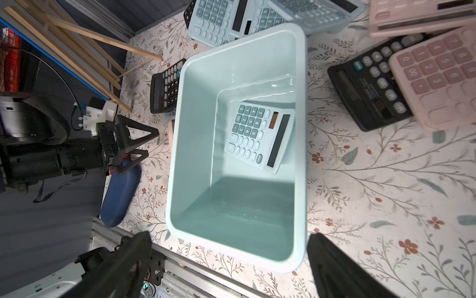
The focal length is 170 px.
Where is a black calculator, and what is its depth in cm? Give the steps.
Position in the image: (362, 79)
Edges: (376, 47), (408, 117)
Apparent span = √((408 − 376)² + (117 − 47)²) = 77 px
True span ≈ 12.2 cm
Depth = focal length × true span ÷ apparent span = 170 × 12.2 ÷ 77 = 26.9 cm
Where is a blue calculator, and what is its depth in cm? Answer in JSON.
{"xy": [223, 21], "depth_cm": 42.3}
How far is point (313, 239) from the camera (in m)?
0.090
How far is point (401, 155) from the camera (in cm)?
26.2
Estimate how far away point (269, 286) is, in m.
0.323
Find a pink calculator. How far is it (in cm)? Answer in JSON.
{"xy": [397, 17], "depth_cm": 27.1}
